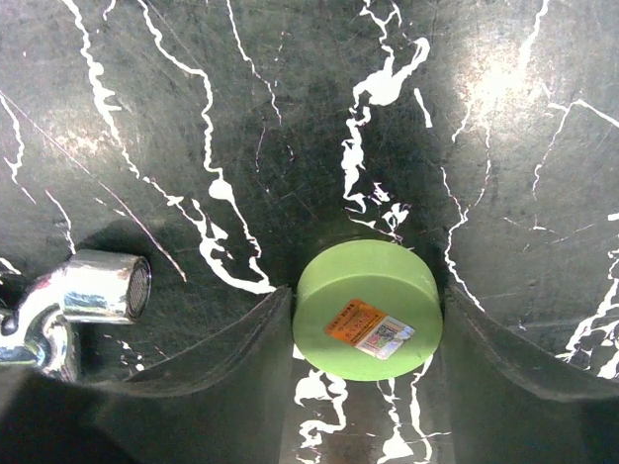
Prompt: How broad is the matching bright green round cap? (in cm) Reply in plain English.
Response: To fit around the matching bright green round cap, the fingers should spread 4.4 centimeters.

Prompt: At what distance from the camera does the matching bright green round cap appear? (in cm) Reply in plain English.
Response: In camera coordinates, the matching bright green round cap has a depth of 12.5 centimeters.

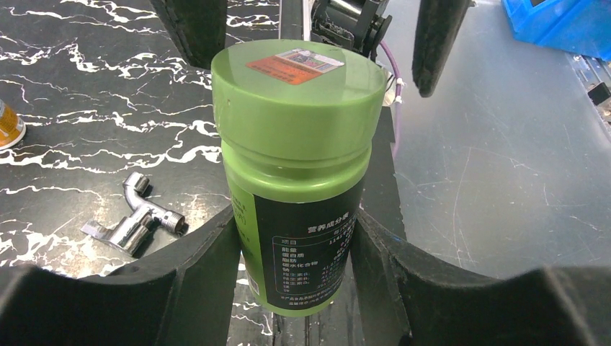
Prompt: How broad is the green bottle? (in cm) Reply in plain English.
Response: To fit around the green bottle, the fingers should spread 4.4 centimeters.

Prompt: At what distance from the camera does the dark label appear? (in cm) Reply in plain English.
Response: In camera coordinates, the dark label has a depth of 9.8 centimeters.

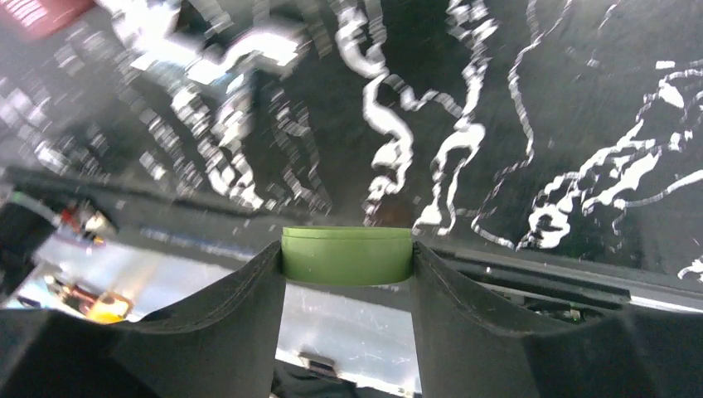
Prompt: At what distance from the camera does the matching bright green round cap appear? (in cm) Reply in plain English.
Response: In camera coordinates, the matching bright green round cap has a depth of 11.5 centimeters.

